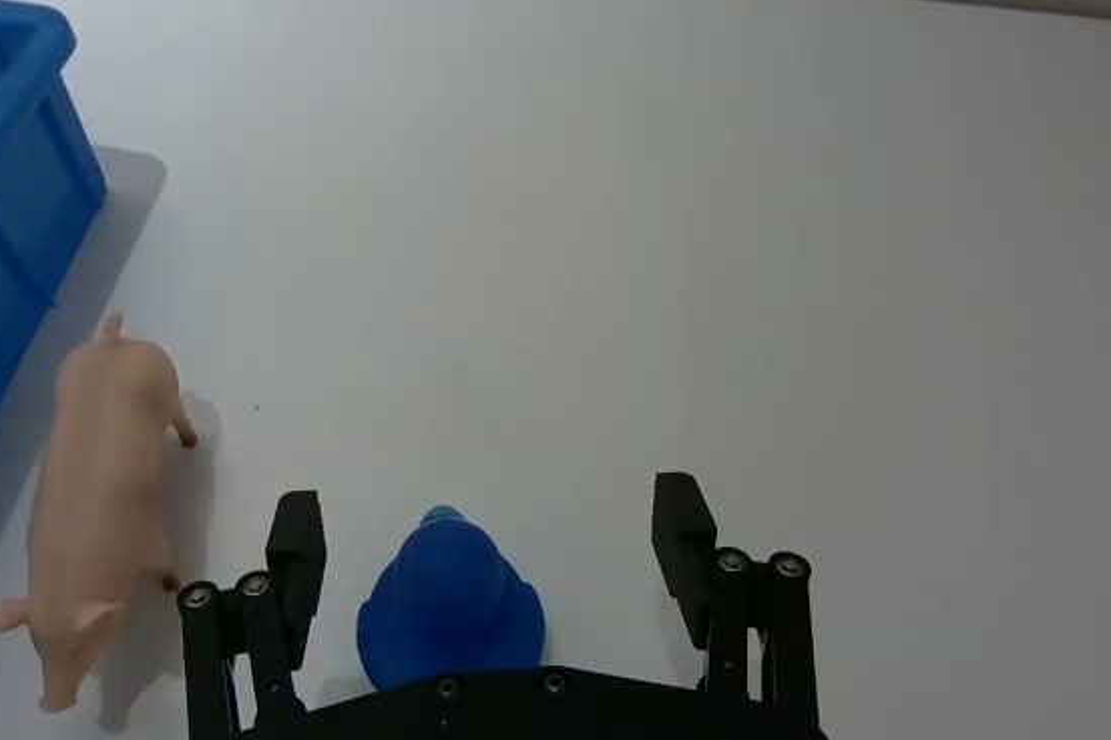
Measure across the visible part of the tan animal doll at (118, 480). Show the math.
Physical size ≈ 9.0 cm
Edges: (42, 704), (164, 350)
Apparent size = √((164 - 42)² + (704 - 350)²) = 374 px
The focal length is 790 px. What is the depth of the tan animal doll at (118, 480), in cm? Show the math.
Depth = focal length × physical size / apparent size = 790 × 9.0 / 374 = 19.0 cm
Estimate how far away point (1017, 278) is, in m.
0.300
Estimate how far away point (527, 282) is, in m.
0.295
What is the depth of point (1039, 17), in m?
0.393
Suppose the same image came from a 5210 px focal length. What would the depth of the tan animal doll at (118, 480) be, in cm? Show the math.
Depth = focal length × physical size / apparent size = 5210 × 9.0 / 374 = 125.4 cm
